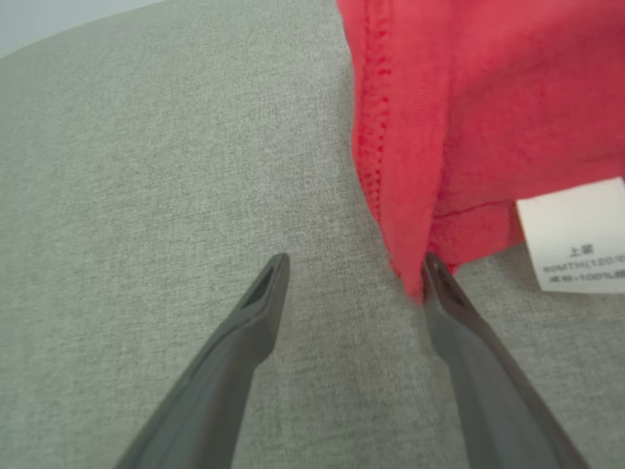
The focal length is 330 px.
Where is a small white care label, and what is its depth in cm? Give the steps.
Position in the image: (579, 219)
Endpoints: (572, 188), (596, 292)
Span in the image = √((596 - 572)² + (292 - 188)²) = 107 px
Physical span ≈ 2.8 cm
Distance from the camera = focal length × physical span / span in the image = 330 × 2.8 / 107 = 8.6 cm
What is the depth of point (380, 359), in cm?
9.8
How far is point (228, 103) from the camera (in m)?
0.157
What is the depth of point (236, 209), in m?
0.127
